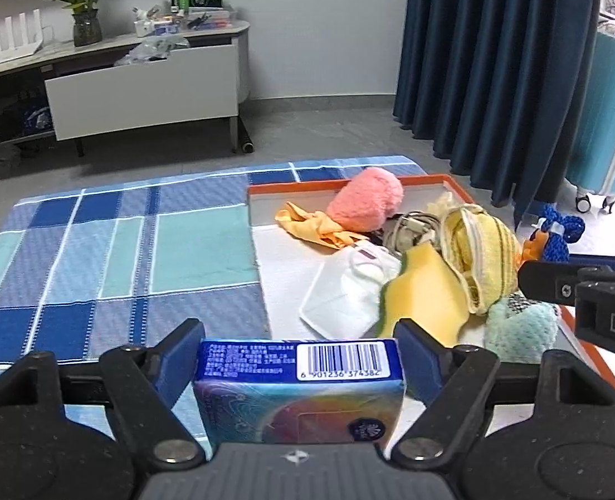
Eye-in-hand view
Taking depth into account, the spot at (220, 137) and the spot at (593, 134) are 1.364m apart.
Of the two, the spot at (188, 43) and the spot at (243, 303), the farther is the spot at (188, 43).
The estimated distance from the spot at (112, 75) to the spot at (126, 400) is 1.244m.
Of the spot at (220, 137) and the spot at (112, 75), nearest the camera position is the spot at (112, 75).
